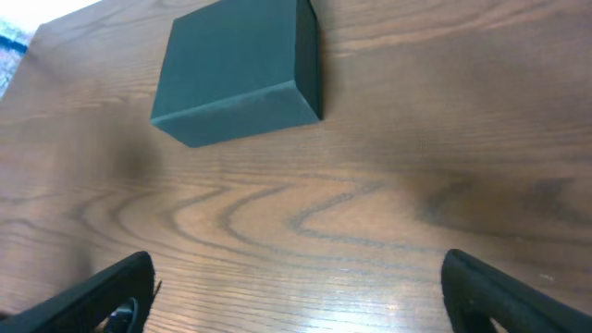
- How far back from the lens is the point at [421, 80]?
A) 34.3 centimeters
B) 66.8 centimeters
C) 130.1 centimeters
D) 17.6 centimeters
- A
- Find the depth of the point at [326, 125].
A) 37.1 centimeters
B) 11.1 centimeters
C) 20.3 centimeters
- A
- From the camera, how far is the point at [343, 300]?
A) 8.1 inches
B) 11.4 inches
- B
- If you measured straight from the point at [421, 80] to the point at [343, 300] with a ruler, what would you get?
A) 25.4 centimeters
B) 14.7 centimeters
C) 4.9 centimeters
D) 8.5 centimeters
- A
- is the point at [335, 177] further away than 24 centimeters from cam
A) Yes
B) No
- A
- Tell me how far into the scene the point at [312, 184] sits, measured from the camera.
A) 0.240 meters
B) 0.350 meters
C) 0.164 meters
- B
